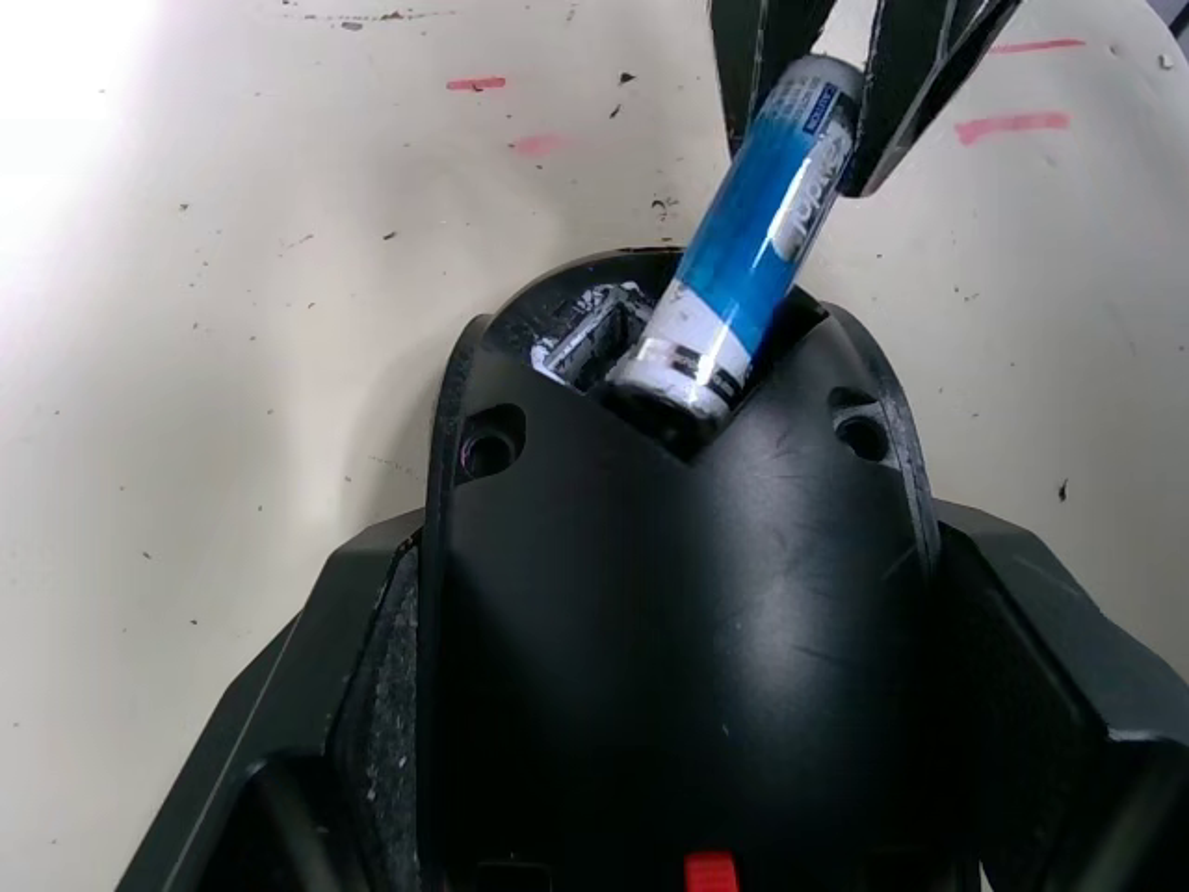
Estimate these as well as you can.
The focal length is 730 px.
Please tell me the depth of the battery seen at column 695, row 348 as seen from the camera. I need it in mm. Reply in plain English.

The z-distance from the camera to the battery seen at column 695, row 348 is 84 millimetres.

